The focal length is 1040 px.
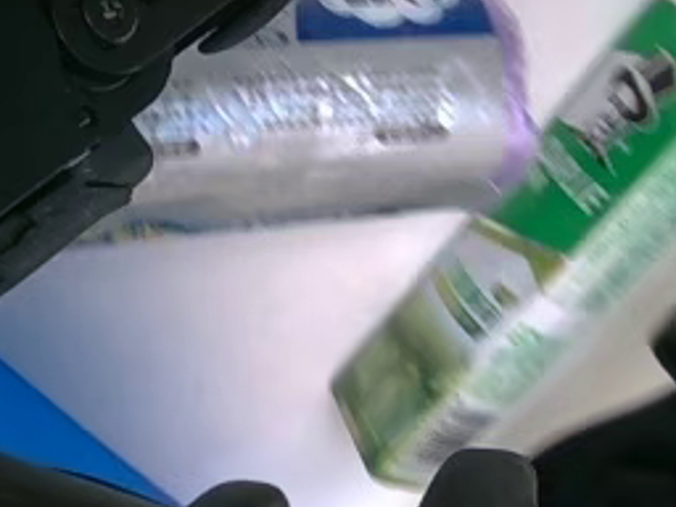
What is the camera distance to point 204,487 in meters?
0.326

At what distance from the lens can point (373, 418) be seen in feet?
0.973

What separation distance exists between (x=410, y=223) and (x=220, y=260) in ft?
0.167

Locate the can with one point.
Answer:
(328, 146)

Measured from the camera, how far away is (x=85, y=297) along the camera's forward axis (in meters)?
0.264

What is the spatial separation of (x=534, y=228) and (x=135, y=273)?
100 mm

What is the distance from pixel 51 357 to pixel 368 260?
8.9 centimetres

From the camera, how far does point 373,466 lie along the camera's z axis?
29.6cm

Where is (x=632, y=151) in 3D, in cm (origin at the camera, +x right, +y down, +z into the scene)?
(6.7, -2.3, 24.5)

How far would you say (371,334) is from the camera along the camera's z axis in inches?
11.83

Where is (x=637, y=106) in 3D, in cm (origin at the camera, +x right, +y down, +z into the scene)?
(6.9, -3.4, 24.7)

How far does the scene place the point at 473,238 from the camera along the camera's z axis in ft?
0.888

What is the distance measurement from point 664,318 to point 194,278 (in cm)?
12.6

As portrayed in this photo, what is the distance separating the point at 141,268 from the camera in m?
0.262

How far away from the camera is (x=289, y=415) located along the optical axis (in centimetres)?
31.5
